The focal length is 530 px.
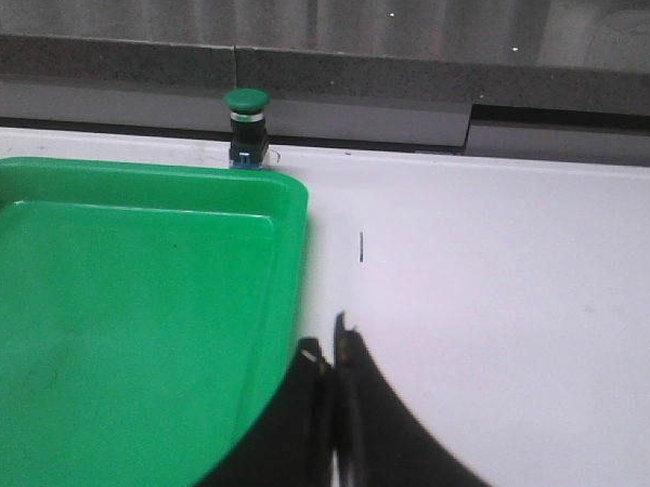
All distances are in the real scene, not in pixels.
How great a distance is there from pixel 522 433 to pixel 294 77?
355 mm

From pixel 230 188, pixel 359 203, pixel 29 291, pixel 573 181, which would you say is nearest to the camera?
pixel 29 291

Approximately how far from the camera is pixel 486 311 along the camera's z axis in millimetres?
349

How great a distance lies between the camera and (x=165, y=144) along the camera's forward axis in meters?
0.528

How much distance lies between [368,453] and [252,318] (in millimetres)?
265

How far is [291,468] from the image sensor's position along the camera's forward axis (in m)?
0.068

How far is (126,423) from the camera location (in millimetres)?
266

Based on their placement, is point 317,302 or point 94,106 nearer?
point 317,302

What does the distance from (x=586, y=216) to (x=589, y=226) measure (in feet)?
0.051

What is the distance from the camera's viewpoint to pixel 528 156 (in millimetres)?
540

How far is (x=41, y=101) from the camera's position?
0.530 m

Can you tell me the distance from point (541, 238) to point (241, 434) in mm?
284

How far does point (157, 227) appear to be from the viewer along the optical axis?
15.91 inches

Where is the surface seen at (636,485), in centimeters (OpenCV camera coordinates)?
(14.6, 11.4, 25.6)

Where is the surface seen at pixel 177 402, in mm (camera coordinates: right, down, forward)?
(-76, 82, 278)

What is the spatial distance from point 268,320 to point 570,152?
15.36 inches

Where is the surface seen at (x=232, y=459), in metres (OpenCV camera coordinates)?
(-0.012, 0.028, 0.071)

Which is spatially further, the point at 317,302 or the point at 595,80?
the point at 595,80

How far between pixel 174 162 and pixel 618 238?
0.386 metres

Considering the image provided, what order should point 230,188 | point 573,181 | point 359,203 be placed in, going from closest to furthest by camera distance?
point 230,188 → point 359,203 → point 573,181

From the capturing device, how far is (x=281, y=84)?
498 mm

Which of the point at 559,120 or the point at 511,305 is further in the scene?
the point at 559,120

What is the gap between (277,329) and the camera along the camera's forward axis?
28.8cm
